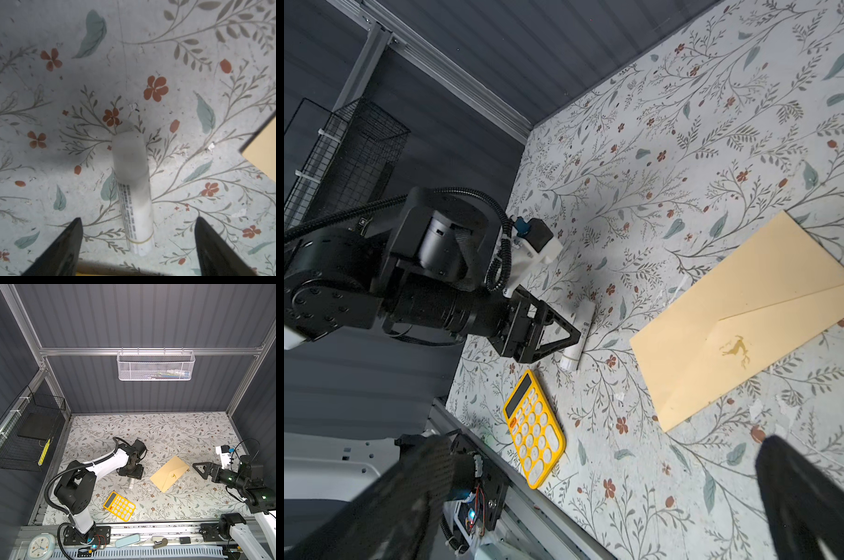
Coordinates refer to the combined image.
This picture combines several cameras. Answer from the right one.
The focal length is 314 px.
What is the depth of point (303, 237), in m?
0.272
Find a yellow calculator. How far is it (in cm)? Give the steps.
Pixel: (533, 430)
Edge pixels: (519, 379), (549, 474)
Size in the image = sqrt((549 - 519)^2 + (474 - 379)^2) = 100 px
Physical size: about 14.2 cm
Distance from the camera = focal length * physical size / size in the image = 314 * 14.2 / 100 = 44.6 cm
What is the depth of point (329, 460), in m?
0.383
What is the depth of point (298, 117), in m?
0.608
